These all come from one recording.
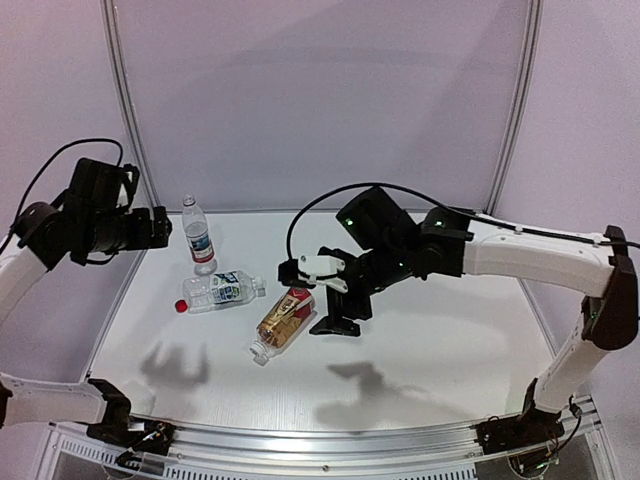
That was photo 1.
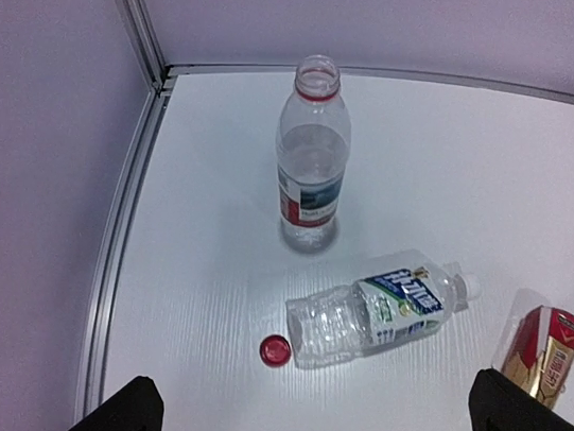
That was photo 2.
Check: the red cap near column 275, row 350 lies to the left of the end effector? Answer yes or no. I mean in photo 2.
Yes
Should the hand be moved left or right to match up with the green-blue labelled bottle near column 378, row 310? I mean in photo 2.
Right
